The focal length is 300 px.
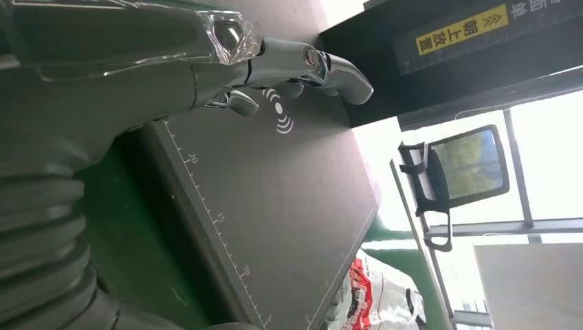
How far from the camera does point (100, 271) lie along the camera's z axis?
0.206 meters
